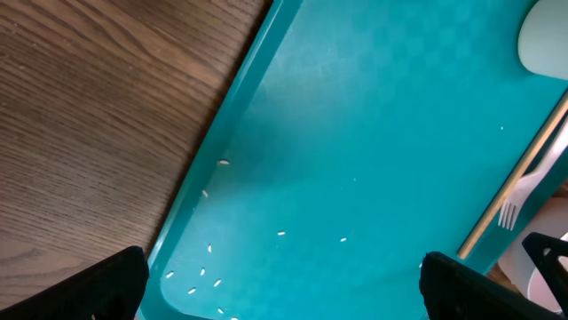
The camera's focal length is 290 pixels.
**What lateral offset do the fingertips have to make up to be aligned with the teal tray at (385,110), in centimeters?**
Right 7.4 centimetres.

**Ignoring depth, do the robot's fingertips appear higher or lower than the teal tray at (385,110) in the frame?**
Lower.

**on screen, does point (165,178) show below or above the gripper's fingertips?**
Above.

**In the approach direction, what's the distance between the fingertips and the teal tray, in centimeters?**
Approx. 13.3 centimetres.

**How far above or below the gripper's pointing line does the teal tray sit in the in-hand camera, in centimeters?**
Up 1.3 centimetres.

